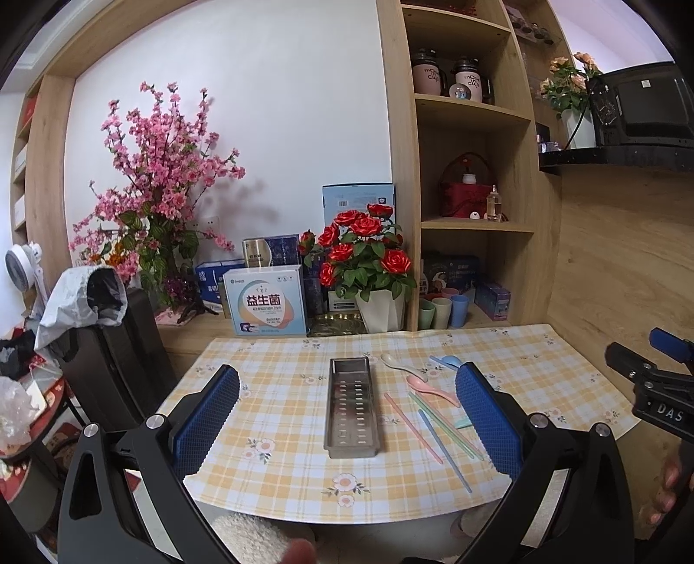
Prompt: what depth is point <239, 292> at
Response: Somewhere near 34.4 inches.

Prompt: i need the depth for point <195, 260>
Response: I'd estimate 45.0 inches.

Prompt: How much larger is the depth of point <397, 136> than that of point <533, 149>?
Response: I'd say 7.5 inches.

